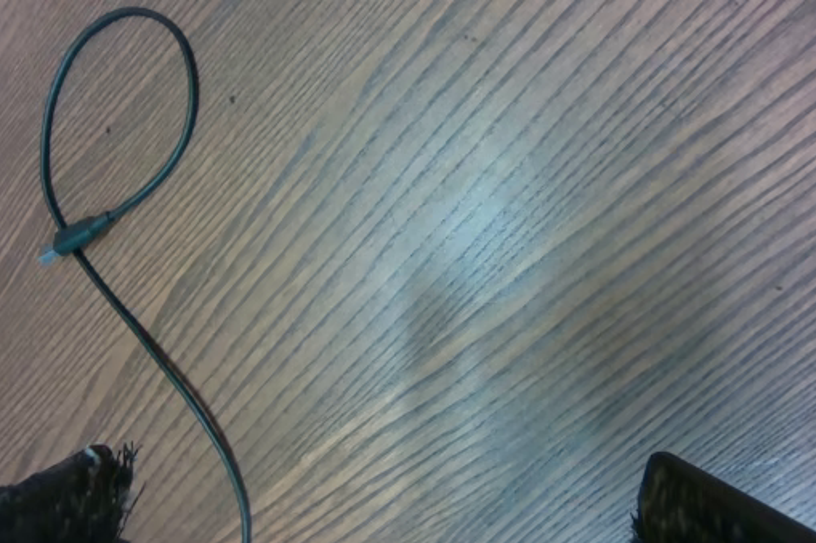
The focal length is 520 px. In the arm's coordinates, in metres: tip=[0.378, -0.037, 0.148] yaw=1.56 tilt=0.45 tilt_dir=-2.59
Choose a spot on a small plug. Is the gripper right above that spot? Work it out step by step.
Small plug: at (76, 237)
Where the gripper would land: (473, 342)
Gap right in the picture ≈ -0.232 m
Gap up in the picture ≈ 0.052 m
Picture right, in the arm's axes = (cos(yaw), sin(yaw)) = (cos(1.56), sin(1.56)) = (0.011, 1.000)
Picture up, in the arm's axes = (-sin(yaw), cos(yaw)) = (-1.000, 0.011)
Move = gap right · picture right + gap up · picture up = -0.232 · (0.011, 1.000) + 0.052 · (-1.000, 0.011) = (-0.055, -0.231) m
Goal = tip + move = (0.378, -0.037) + (-0.055, -0.231) = (0.323, -0.268) m
Length of the move = √((-0.055)² + (-0.231)²) = 0.237 m
Lined up (within 0.02 m)? 0.237 ≥ 0.02, so no
